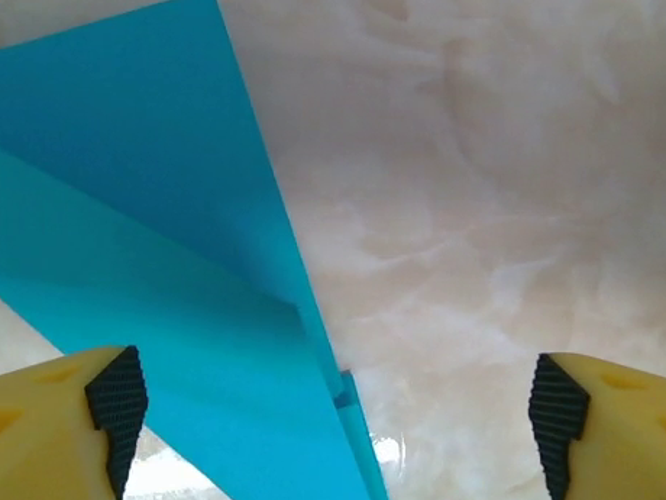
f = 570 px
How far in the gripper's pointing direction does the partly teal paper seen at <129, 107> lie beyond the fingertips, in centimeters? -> 4.7 centimeters
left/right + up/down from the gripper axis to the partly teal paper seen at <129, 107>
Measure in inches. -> 1.8 inches to the left and 1.2 inches up
